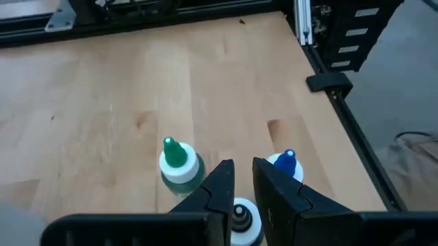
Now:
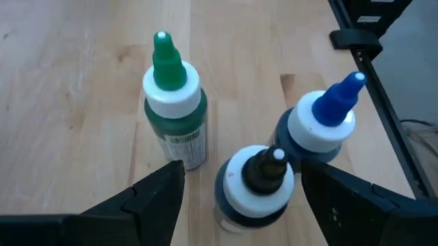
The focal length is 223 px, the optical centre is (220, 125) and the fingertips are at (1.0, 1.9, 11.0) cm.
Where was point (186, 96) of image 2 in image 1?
[188, 169]
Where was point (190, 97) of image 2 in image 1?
[191, 169]
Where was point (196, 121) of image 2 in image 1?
[198, 181]
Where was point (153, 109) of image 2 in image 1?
[168, 179]
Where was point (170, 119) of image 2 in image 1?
[179, 183]
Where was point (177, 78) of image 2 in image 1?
[181, 160]
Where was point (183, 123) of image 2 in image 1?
[189, 184]
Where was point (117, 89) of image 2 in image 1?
[138, 150]
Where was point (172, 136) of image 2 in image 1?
[182, 194]
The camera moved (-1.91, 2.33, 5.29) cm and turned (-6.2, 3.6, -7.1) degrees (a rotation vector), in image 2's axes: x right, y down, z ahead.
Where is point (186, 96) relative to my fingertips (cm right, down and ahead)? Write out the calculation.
Same point in image 1: (188, 169)
Lens distortion: small
With the camera's turn undone = (188, 169) rotated by (6.2, -3.6, 7.1) degrees = (170, 140)
Shift in y = 140 - 96 = 44 px
Pixels from centre = 140 - 125 = 15 px
Depth = (focal length × move down - pixels from centre × move ahead) / shift = (223 × 2.33 - 15 × 5.29) / 44 = (519.59 - 79.35) / 44 = 440.24 / 44 = 10.0 cm
Right of the camera = (x - centre x) × depth / focal length = (186 - 220) × 10.0 / 223 = -1.5 cm
Down from the camera = (y - centre y) × depth / focal length = (96 - 125) × 10.0 / 223 = -1.3 cm
Offset = (right, down, depth) - fingertips = (-1.5, -1.3, 10.0) - (1.0, 1.9, 11.0) = (-2.5, -3.2, -1.0) cm
Is that point where the fingertips would close? no
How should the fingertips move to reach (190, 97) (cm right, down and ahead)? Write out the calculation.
Same point in image 1: (191, 169)
Lens distortion: small
With the camera's turn undone = (191, 169) rotated by (6.2, -3.6, 7.1) degrees = (173, 140)
Shift in y = 140 - 97 = 43 px
Pixels from centre = 140 - 125 = 15 px
Depth = (focal length × move down - pixels from centre × move ahead) / shift = (223 × 2.33 - 15 × 5.29) / 43 = (519.59 - 79.35) / 43 = 440.24 / 43 = 10.2 cm
Right of the camera = (x - centre x) × depth / focal length = (190 - 220) × 10.2 / 223 = -1.4 cm
Down from the camera = (y - centre y) × depth / focal length = (97 - 125) × 10.2 / 223 = -1.3 cm
Offset = (right, down, depth) - fingertips = (-1.4, -1.3, 10.2) - (1.0, 1.9, 11.0) = (-2.4, -3.2, -0.8) cm
Is that point where the fingertips would close? no
